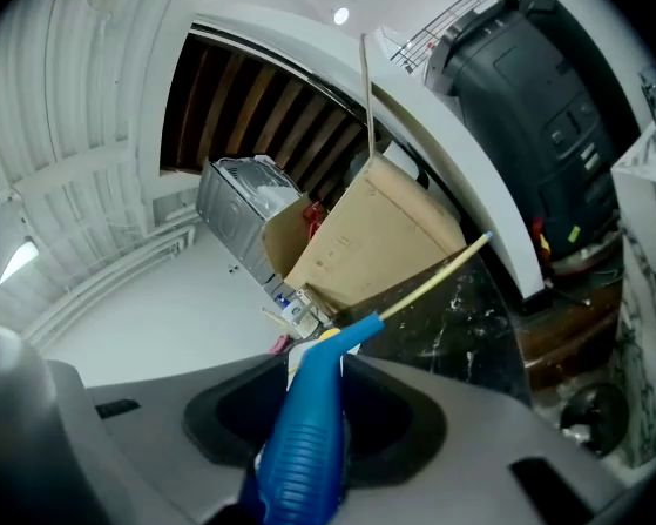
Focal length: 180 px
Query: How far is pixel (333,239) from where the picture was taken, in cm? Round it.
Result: 46 centimeters
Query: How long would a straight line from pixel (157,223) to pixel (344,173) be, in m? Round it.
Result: 2.51 meters
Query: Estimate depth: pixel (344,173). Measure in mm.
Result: 2287 millimeters
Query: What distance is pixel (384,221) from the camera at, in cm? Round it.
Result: 39 centimeters
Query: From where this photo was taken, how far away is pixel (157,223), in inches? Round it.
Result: 62 inches
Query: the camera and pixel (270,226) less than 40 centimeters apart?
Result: No
